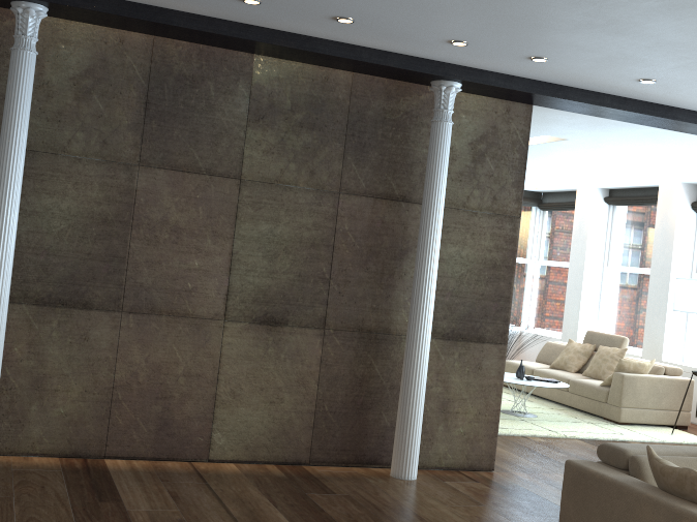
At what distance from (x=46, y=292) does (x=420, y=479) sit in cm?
297

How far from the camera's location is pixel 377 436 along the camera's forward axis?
6912 mm

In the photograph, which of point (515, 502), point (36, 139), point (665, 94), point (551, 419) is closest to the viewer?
point (36, 139)

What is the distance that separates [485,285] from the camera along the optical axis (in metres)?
7.19

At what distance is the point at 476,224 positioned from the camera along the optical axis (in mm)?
7138

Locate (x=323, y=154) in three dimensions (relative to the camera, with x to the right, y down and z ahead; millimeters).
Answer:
(-185, -777, 6659)

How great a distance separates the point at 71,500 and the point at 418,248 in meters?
2.96

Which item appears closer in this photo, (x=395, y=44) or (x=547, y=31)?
(x=547, y=31)

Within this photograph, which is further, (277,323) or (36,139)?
(277,323)

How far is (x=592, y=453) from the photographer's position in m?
8.61

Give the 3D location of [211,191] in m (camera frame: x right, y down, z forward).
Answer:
(-0.96, -0.49, 6.37)

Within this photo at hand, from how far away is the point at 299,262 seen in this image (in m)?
6.63

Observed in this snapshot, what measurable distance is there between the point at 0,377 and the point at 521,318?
10945 millimetres

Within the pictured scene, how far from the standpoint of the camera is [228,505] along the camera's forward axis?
5450 mm

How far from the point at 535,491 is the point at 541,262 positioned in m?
8.98

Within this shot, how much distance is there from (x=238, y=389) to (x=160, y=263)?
1.06 metres

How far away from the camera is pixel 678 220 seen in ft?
39.6

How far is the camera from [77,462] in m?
6.02

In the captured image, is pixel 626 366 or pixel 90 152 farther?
pixel 626 366

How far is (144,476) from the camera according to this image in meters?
5.89

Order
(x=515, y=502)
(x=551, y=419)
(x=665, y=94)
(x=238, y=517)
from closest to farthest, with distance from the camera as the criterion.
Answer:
(x=238, y=517) < (x=515, y=502) < (x=665, y=94) < (x=551, y=419)

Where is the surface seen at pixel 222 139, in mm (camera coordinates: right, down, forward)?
(-883, -857, 6387)

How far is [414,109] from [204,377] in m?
2.52
